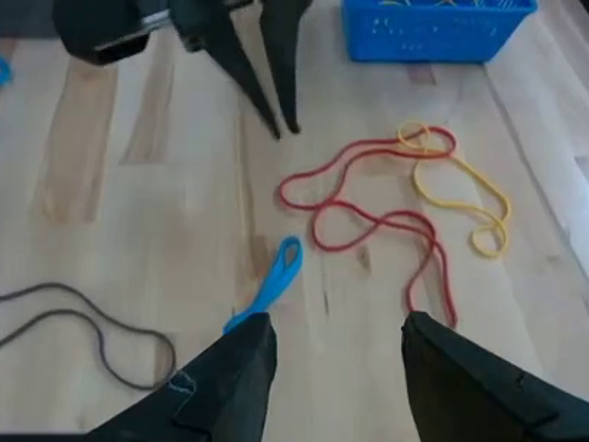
approach-axis distance from the jaw tips to the blue basket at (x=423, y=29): 31.8 cm
Wrist camera up/down from the tool axis toward the blue basket: Up
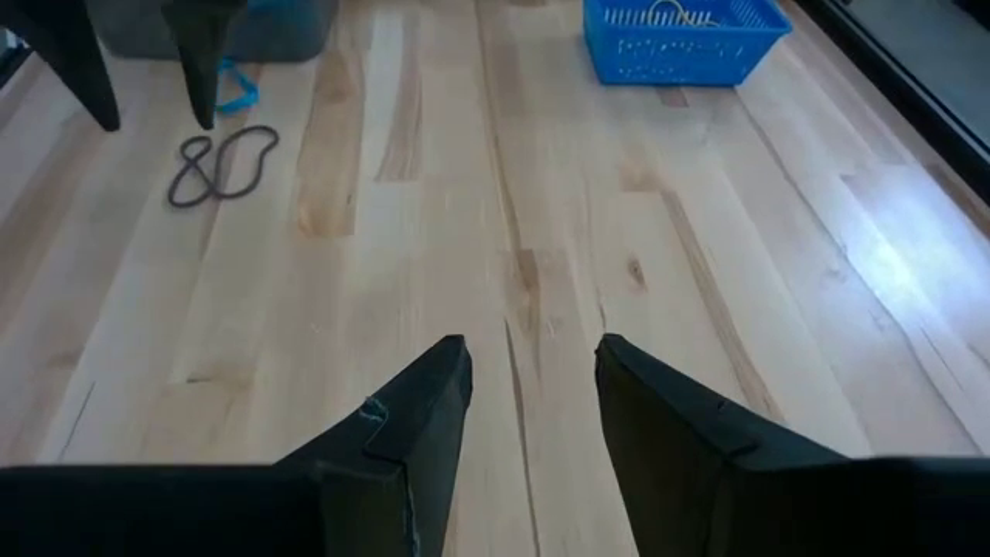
approach-axis distance from the jaw tips to the blue basket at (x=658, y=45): 33.3 cm
Wrist camera up/down from the tool axis toward the blue basket: Up
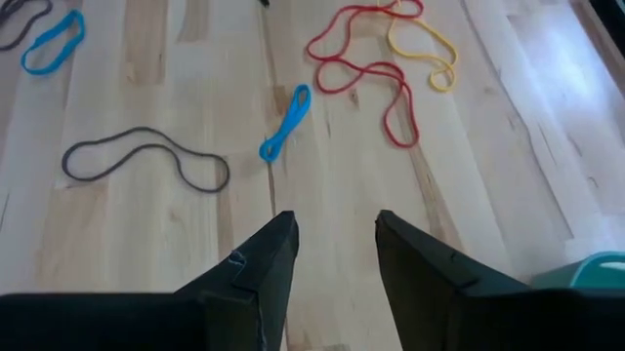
approach-axis distance from the jaw tips to the teal basket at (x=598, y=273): 6.8 cm
Wrist camera up/down from the tool axis toward the teal basket: Down
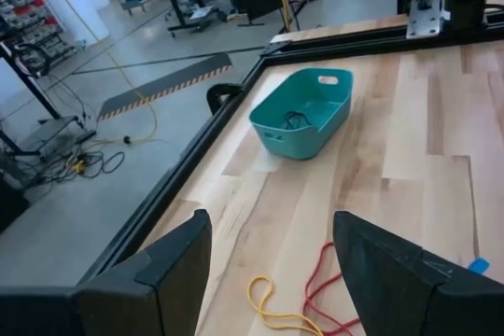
approach-axis distance from the jaw tips to the teal basket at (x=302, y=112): 40.0 cm
